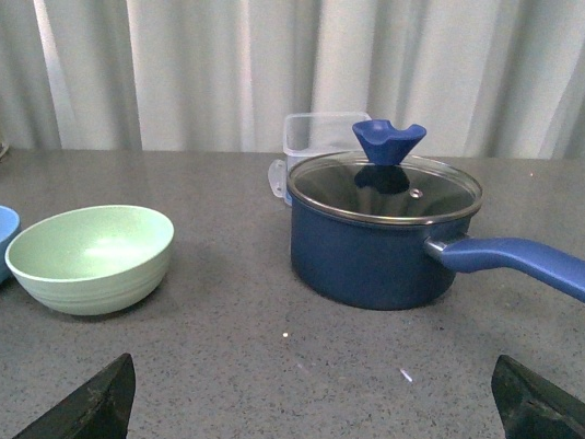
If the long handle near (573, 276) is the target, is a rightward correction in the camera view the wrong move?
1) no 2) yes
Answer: 1
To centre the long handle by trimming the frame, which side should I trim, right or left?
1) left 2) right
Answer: 1
